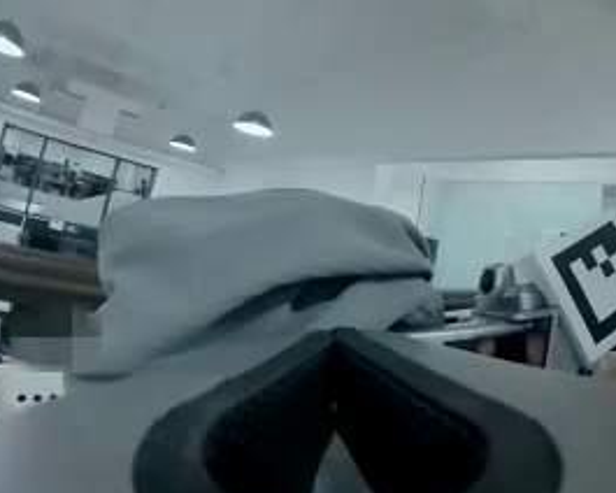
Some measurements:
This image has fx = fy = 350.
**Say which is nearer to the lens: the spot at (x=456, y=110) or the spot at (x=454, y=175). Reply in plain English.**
The spot at (x=456, y=110), I think.

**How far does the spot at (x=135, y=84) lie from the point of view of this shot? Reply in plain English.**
Looks like 5.48 m.

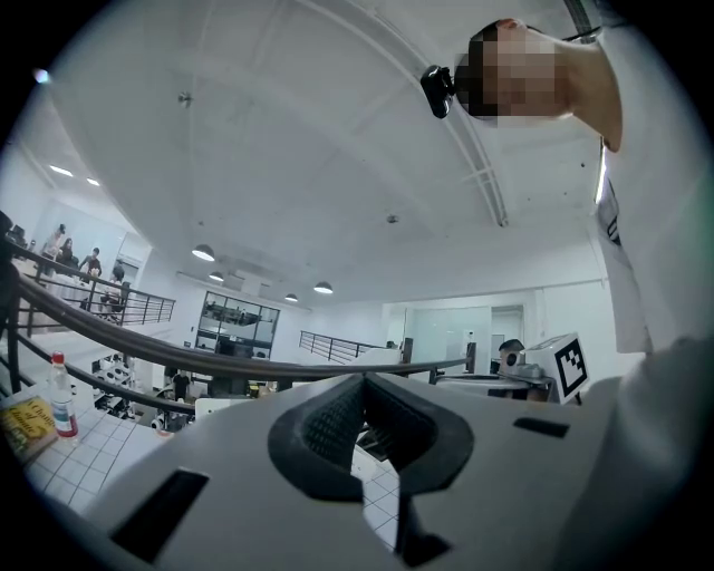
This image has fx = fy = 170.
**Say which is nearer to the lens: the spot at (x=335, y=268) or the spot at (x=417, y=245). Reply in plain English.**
The spot at (x=417, y=245), I think.

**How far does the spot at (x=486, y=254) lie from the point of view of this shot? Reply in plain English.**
Looks like 2.65 m.

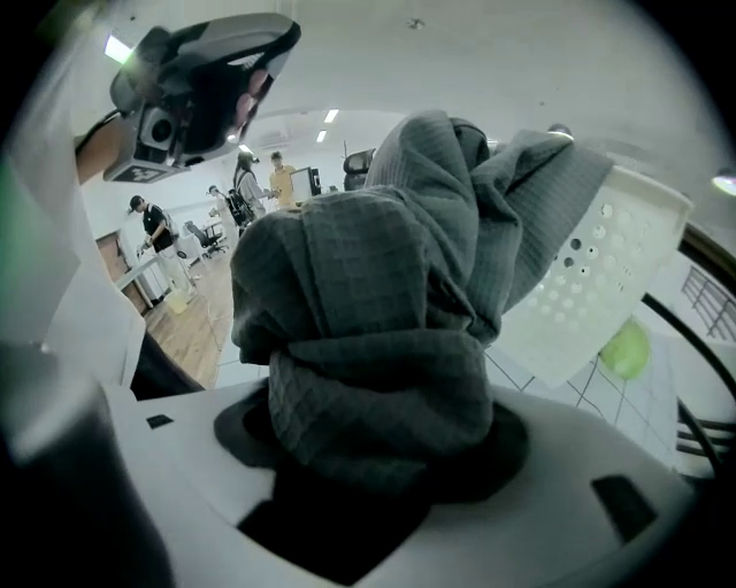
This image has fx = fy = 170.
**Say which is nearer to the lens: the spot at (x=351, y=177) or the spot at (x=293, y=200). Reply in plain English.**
The spot at (x=351, y=177), I think.

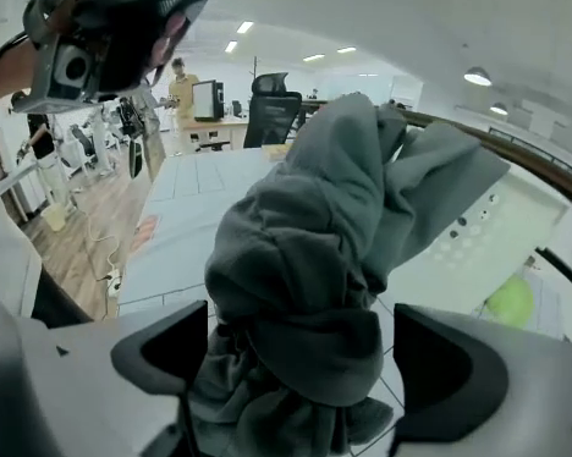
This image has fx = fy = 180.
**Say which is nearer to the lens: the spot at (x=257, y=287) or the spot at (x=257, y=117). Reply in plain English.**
The spot at (x=257, y=287), I think.

